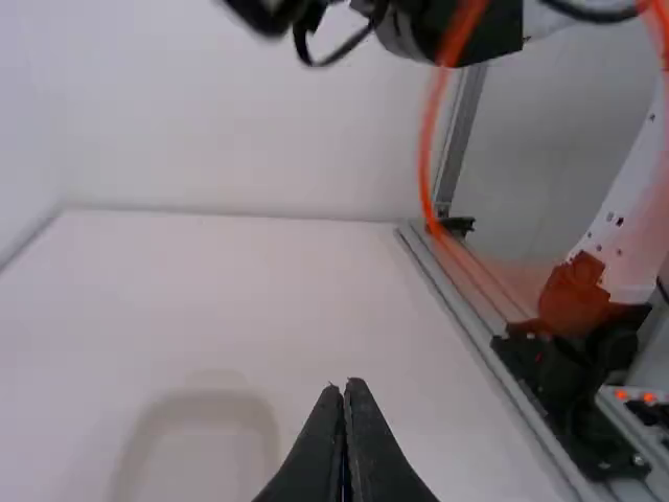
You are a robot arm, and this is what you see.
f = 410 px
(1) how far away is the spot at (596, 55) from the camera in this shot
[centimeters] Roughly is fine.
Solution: 85 centimeters.
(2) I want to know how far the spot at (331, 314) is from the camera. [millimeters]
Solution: 613 millimeters.
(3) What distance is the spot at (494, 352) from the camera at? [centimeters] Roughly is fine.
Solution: 54 centimeters.
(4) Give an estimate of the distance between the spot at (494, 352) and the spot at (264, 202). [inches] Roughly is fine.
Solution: 22 inches.
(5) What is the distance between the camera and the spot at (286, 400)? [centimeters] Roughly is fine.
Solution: 46 centimeters.
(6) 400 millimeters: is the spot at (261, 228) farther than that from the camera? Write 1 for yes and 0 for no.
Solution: 1
